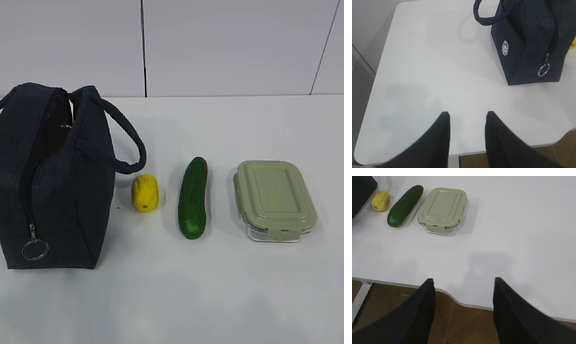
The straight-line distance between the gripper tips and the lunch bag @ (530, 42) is 9.6 inches.
